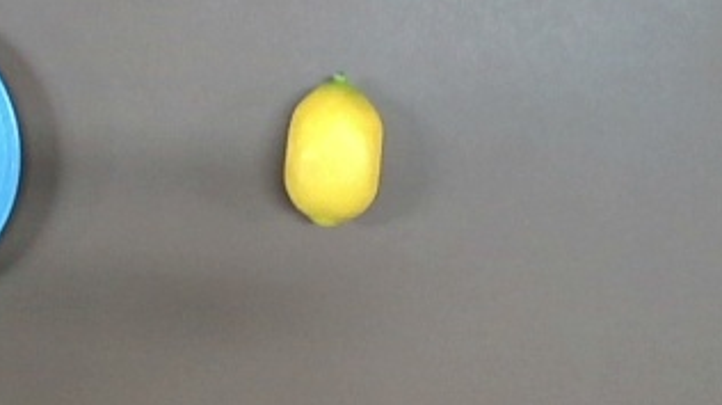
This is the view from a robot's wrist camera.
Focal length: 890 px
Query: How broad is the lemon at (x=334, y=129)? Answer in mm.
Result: Around 56 mm, I'd say.
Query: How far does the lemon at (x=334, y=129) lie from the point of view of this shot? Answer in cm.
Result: That's 51.9 cm.
